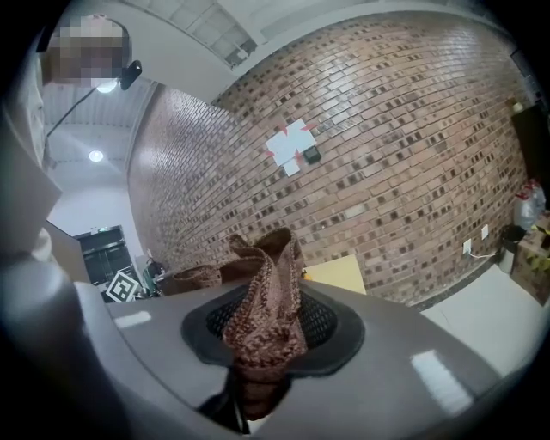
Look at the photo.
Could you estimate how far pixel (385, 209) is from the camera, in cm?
62.8
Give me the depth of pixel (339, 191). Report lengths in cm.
73.2
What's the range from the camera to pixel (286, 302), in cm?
7.4
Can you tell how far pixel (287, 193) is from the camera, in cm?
87.4
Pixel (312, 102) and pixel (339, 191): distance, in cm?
61.8
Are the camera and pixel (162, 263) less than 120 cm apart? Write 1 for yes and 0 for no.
0
